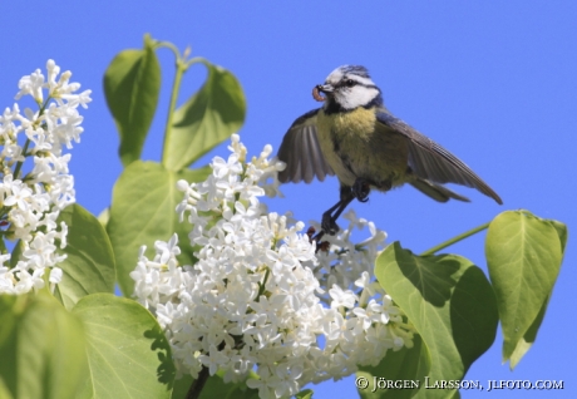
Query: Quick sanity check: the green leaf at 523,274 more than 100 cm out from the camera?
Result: Nope
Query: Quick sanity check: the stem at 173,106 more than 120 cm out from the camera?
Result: Nope
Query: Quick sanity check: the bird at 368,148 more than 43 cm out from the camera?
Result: Yep
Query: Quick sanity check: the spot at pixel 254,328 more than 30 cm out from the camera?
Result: Yep
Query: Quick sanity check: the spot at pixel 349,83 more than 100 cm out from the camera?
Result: Nope
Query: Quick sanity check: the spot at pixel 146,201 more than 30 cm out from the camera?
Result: Yep
